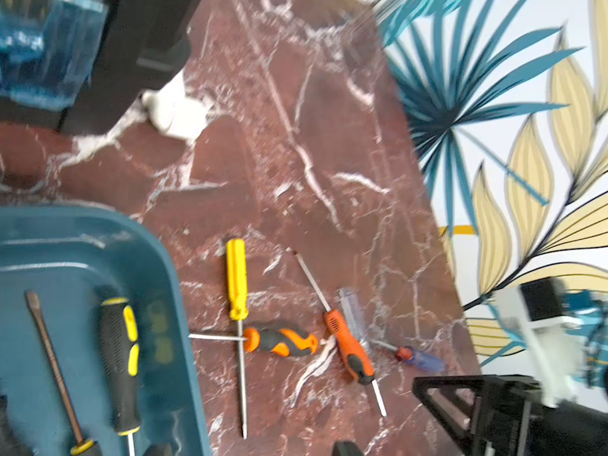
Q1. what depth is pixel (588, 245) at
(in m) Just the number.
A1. 0.613

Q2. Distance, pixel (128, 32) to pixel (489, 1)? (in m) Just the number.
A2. 0.682

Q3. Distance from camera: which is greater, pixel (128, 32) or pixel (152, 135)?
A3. pixel (152, 135)

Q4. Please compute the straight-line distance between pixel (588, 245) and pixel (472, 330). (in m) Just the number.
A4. 0.219

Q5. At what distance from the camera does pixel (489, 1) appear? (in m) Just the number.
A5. 0.682

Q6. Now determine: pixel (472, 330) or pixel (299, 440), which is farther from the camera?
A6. pixel (472, 330)

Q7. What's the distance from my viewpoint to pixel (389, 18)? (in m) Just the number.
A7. 0.786

